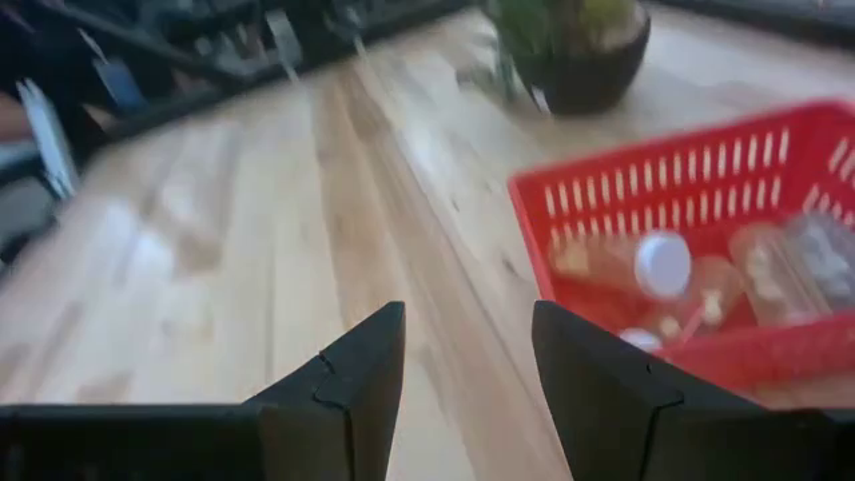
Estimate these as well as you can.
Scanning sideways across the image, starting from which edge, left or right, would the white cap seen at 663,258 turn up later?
left

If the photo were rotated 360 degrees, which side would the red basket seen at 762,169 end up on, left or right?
right

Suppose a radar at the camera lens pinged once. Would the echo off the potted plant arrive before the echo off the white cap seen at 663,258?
no

